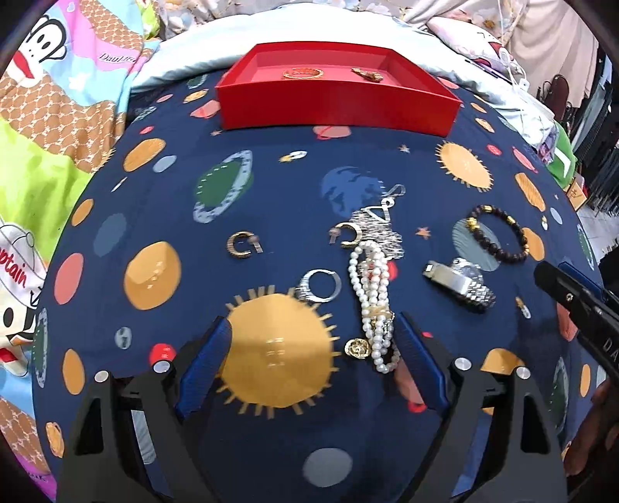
(1) Tell me the distance from the viewpoint to pixel (218, 175). (in metres) A rough figure will do.
Solution: 0.17
(2) Estimate the real-world distance between pixel (359, 350) and pixel (190, 186). (in metres) A rough figure will do.
Solution: 0.17
(3) From this vantage point, how far off is pixel (429, 439)? (in metres) A rough figure will do.
Solution: 0.09
(4) Identify the one closer to the camera: pixel (343, 55) or pixel (190, 186).
Solution: pixel (190, 186)
(5) Which one is more in the foreground, pixel (288, 81) or pixel (359, 350)?
Solution: pixel (359, 350)
(6) depth from camera for pixel (172, 248)
(in metres) A rough figure will do.
Solution: 0.14
(7) how far pixel (429, 439) from pixel (288, 81)
(in metres) A rough figure will do.
Solution: 0.27
